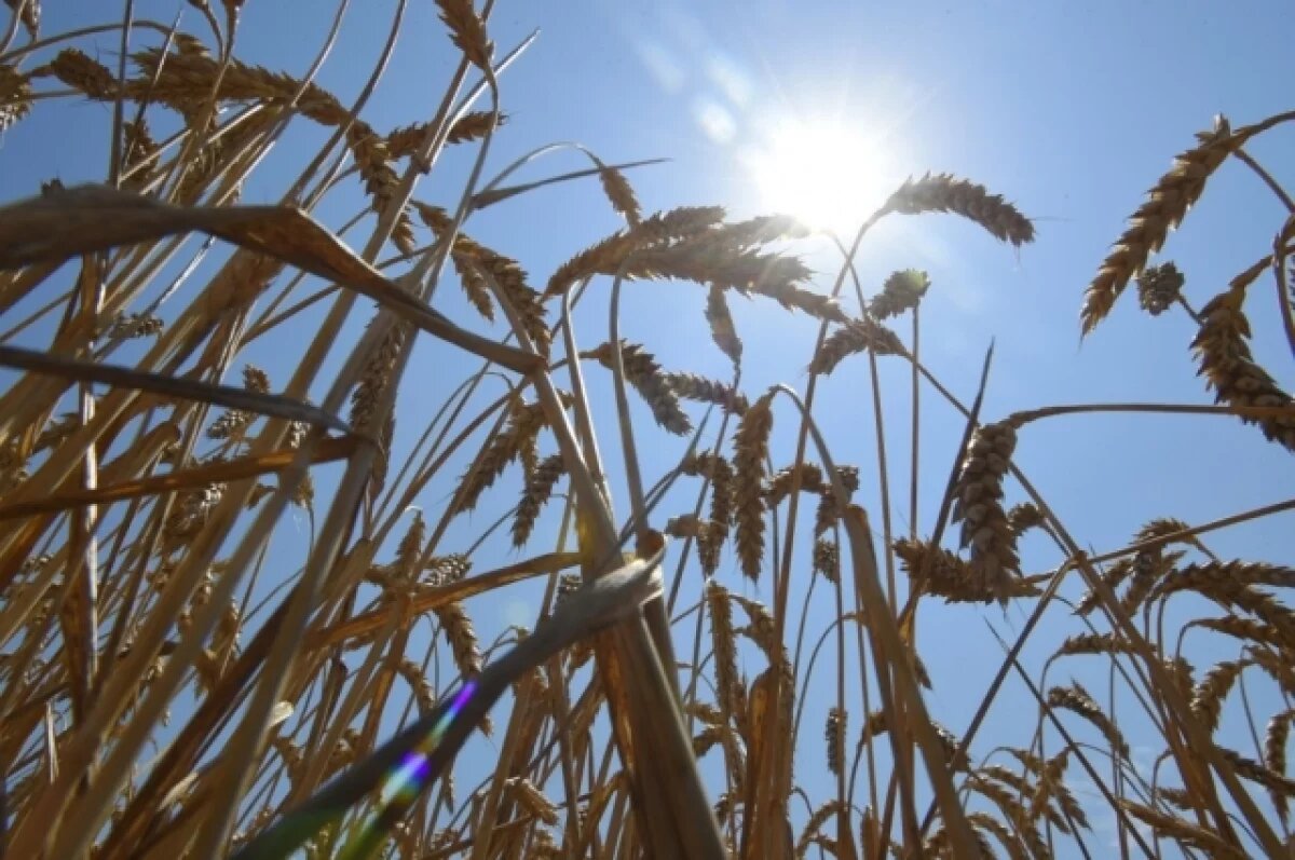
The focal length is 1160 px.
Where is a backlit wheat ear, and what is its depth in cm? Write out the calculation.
Position in the image: (1158, 220)
Opposite edges: (1082, 331), (1225, 122)
Apparent span = √((1225 - 1082)² + (331 - 122)²) = 253 px
True span ≈ 8.5 cm
Depth = focal length · true span / apparent span = 1160 · 8.5 / 253 = 39.0 cm
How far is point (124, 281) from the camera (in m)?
0.318
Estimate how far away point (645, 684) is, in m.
0.191
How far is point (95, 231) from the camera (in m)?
0.164
